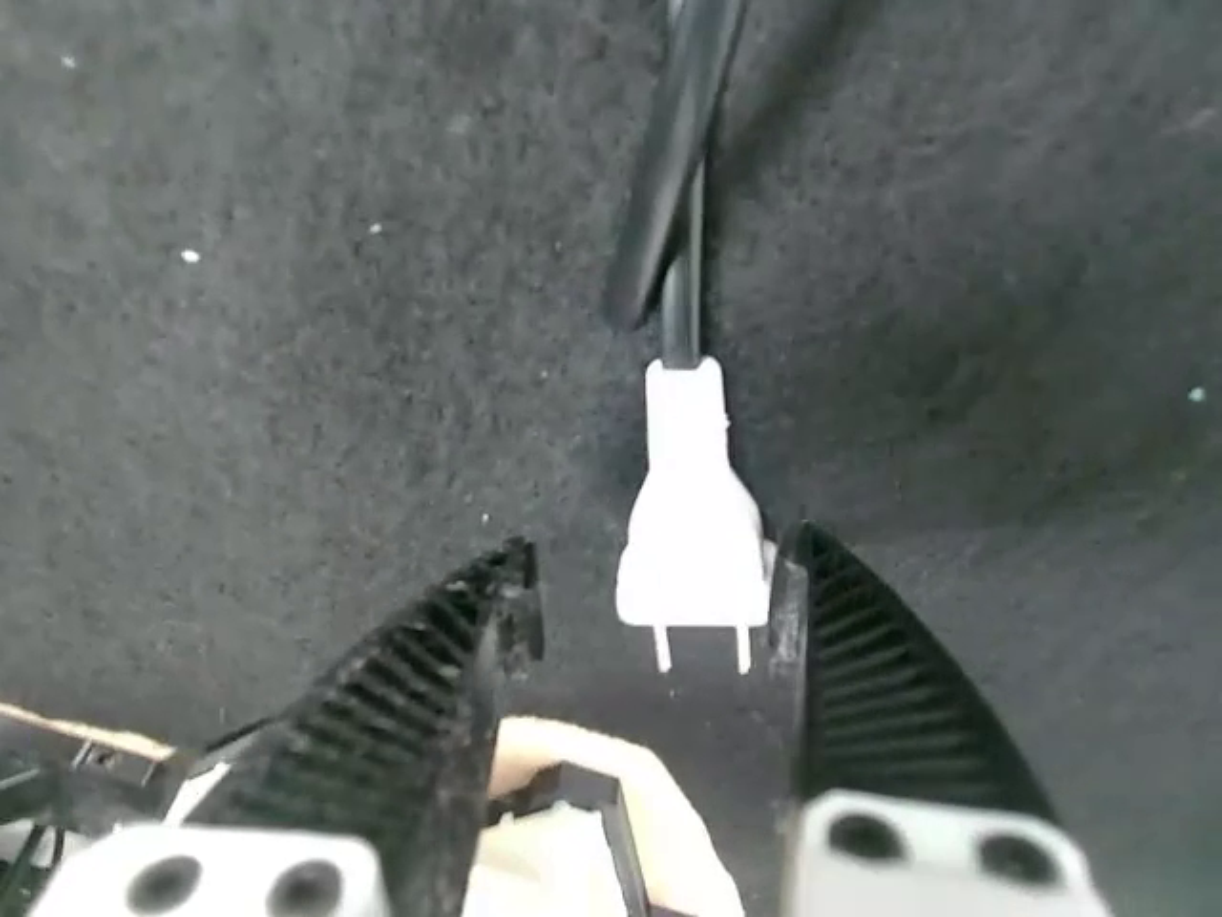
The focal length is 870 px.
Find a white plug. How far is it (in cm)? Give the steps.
Position in the image: (697, 554)
Edges: (635, 508), (760, 523)
Size in pixels = √((760 - 635)² + (523 - 508)²) = 126 px
True size ≈ 1.8 cm
Depth = focal length × true size / size in pixels = 870 × 1.8 / 126 = 12.4 cm
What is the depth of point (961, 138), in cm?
9.2
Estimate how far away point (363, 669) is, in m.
0.100
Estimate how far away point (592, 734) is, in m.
0.166
